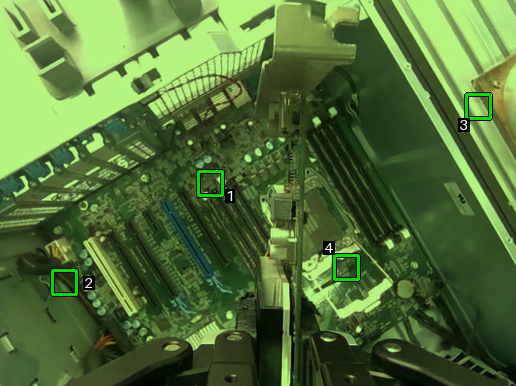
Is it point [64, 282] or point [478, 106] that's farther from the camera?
point [478, 106]
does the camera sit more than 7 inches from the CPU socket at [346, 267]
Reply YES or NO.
YES
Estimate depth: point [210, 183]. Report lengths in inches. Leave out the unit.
14.9
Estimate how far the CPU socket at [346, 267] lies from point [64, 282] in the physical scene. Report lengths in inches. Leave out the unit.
11.2
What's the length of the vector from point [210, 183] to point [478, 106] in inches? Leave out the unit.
12.9
